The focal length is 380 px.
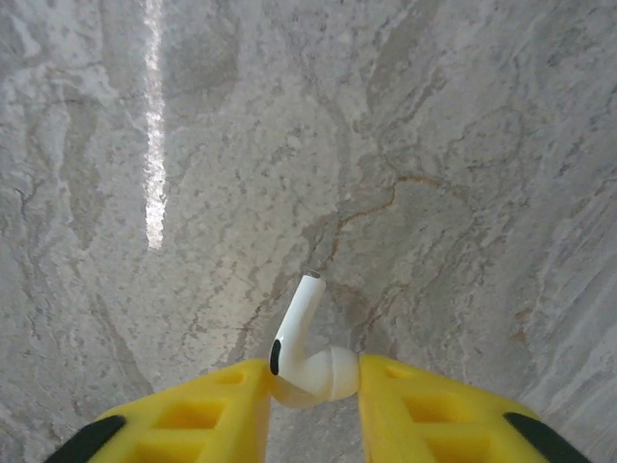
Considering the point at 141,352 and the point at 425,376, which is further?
the point at 141,352

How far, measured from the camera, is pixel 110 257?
97 mm

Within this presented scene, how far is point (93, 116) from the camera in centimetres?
8.2

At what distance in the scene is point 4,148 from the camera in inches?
3.36

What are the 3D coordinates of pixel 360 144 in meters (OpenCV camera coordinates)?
(0.011, -0.019, 0.083)

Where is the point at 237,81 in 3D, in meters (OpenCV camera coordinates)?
(-0.015, -0.031, 0.078)

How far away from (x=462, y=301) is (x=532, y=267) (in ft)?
0.063

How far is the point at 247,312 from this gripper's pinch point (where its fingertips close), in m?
0.025

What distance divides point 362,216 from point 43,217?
79mm

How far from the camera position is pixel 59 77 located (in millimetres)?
79

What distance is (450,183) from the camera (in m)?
0.086

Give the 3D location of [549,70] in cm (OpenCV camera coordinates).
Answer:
(4.9, -3.3, 7.6)

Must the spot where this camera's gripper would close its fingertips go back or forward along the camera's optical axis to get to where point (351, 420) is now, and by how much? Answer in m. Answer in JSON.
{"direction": "forward", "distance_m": 0.026}

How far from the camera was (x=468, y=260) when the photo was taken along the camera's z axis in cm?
9.5

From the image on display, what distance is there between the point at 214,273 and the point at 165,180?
0.087 feet

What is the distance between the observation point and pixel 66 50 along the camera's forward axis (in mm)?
77

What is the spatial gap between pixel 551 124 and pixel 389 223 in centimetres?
4.0

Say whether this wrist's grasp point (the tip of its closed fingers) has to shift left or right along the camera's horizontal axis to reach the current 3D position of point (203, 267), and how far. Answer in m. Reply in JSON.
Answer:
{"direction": "left", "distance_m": 0.029}

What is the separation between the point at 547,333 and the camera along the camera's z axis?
0.340 ft

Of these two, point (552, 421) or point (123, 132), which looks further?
point (552, 421)

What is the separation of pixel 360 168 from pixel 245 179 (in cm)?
2.6

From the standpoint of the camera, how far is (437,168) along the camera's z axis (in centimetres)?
8.5

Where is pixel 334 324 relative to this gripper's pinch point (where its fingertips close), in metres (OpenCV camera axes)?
(0.006, -0.010, 0.010)

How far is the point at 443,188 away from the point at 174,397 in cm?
7.2
